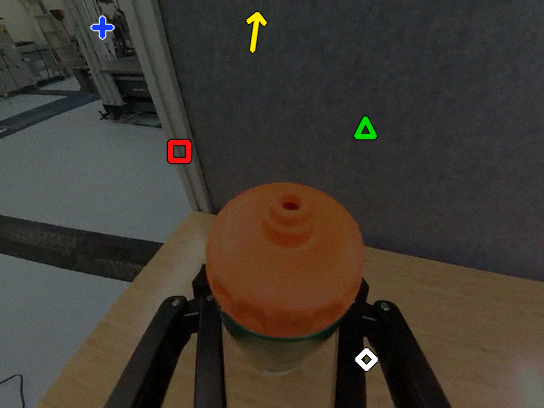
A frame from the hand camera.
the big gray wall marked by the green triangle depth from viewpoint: 29.0 centimeters
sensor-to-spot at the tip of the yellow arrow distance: 23.6 centimeters
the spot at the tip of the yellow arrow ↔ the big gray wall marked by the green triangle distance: 19.6 centimeters
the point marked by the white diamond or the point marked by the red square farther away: The point marked by the red square
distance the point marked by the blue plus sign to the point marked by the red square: 611.5 centimeters
